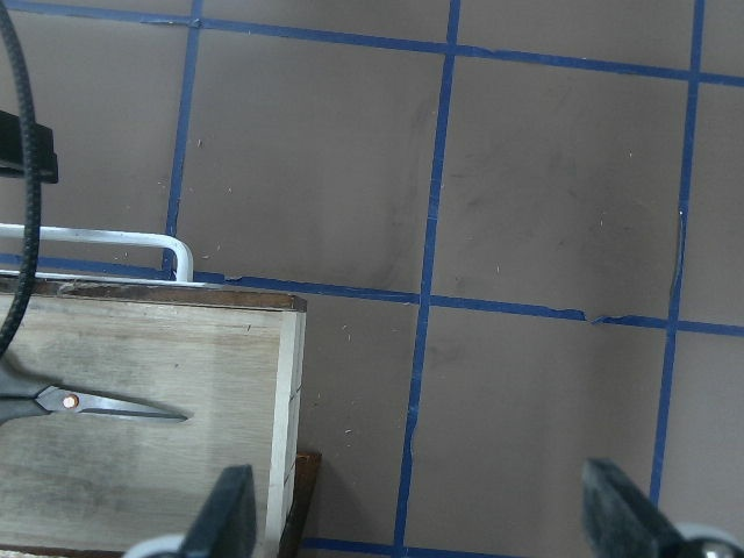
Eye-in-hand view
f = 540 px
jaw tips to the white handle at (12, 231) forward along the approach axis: 0.21 metres.
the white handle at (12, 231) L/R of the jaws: Left.
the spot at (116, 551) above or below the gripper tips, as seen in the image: Below.
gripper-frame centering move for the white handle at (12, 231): Left by 0.26 metres, up by 0.07 metres.
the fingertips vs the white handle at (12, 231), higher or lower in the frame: Lower.
